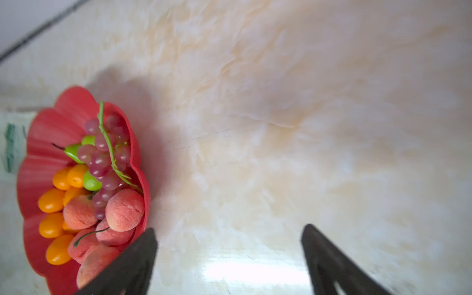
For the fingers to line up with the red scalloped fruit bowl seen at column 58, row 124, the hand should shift 25.7 cm to the left.
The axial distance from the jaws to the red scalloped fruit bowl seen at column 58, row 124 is 17.4 cm.
